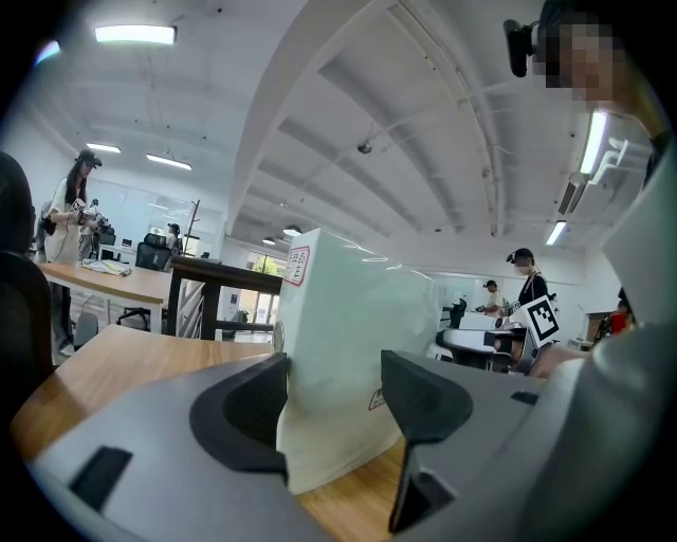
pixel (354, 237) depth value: 7.43 m.
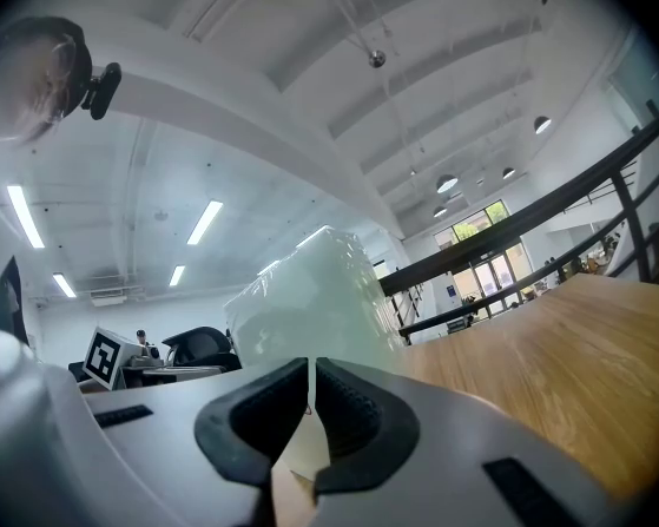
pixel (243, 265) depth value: 6.69 m.
